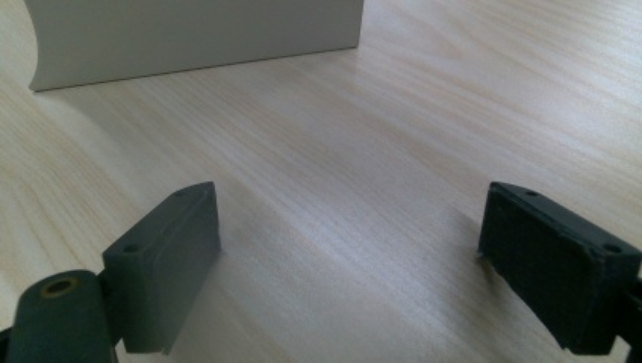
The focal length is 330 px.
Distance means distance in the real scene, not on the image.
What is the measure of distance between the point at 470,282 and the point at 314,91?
0.10m

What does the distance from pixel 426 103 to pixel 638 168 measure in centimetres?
8.2

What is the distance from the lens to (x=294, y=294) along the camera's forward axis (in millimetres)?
101

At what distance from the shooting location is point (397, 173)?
123 millimetres

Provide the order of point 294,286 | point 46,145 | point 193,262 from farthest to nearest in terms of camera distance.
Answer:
point 46,145
point 294,286
point 193,262

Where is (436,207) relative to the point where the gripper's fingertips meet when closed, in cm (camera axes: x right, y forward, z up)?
(3.2, 0.3, -0.3)

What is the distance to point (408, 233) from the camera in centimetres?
11.1

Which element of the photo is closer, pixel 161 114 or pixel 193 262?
pixel 193 262

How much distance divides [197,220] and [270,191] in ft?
0.14

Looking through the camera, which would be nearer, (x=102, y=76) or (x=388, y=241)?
(x=388, y=241)

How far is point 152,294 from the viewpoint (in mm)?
60

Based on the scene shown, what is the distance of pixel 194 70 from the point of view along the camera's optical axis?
0.15 meters

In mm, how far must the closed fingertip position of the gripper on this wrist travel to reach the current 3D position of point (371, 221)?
11

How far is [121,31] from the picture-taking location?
0.13 meters

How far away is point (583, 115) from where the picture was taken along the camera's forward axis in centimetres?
13.7

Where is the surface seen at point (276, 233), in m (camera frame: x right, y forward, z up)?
(-0.015, 0.111, -0.018)

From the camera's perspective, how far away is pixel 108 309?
0.06 m

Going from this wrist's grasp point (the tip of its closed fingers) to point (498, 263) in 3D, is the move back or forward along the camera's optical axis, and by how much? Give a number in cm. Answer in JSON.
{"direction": "back", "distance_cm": 2.6}

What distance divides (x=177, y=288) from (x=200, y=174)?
2.38 inches

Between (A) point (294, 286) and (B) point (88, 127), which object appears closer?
(A) point (294, 286)

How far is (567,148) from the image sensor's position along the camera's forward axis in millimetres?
129

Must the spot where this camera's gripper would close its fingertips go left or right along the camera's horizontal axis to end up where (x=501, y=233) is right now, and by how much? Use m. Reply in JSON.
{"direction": "right", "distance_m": 0.038}

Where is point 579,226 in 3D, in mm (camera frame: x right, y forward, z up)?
(54, 68, -9)

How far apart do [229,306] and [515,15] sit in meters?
0.19

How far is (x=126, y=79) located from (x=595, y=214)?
193 millimetres

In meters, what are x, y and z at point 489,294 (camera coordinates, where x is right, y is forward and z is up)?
(0.052, 0.101, -0.035)

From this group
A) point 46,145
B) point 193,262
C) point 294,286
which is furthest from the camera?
point 46,145
